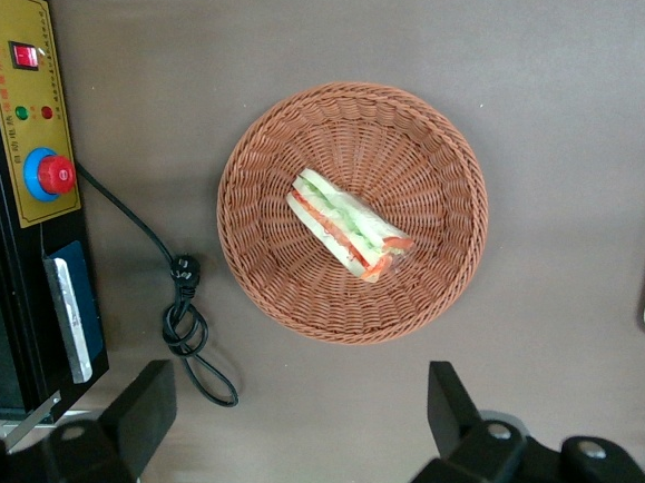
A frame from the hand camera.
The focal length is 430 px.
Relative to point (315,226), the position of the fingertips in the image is lower.
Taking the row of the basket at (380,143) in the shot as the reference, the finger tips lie below it.
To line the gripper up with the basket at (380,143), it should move 6.2 cm right and 9.4 cm up.
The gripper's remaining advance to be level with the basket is 33.7 cm.
